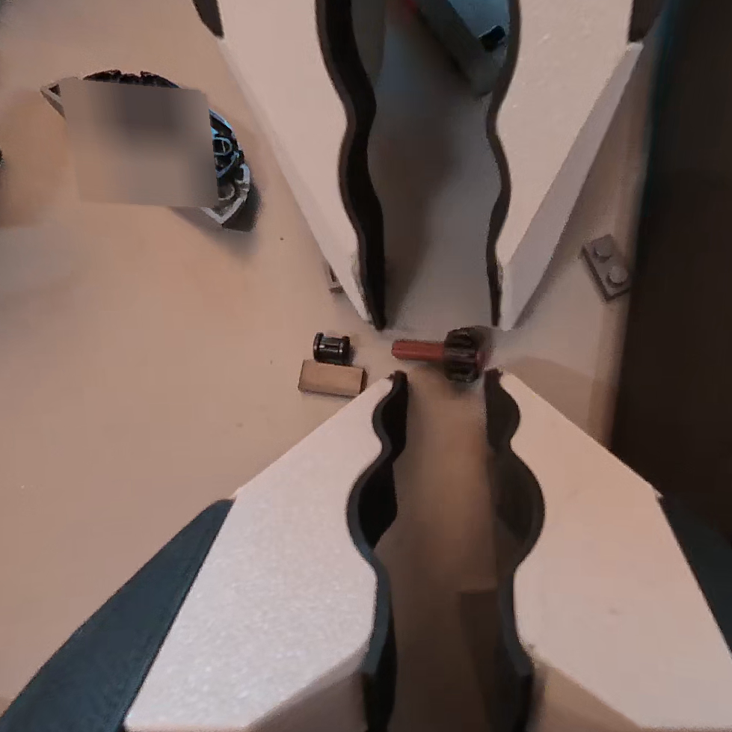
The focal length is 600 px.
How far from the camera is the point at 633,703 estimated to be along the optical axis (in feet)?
0.187

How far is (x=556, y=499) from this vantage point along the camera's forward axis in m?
0.088

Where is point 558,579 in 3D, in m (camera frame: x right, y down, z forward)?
(0.026, 0.029, 0.074)

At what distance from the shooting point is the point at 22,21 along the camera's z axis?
205 millimetres

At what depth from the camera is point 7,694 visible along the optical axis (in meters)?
0.146

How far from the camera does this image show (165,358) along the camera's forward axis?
167 millimetres

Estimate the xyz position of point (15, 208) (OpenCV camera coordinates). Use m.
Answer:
(-0.092, -0.039, 0.186)

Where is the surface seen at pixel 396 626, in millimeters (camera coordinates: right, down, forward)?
(9, 63, 137)

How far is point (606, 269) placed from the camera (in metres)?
0.155

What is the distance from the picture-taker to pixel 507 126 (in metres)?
0.114

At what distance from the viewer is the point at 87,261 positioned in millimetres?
179

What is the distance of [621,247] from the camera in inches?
6.29
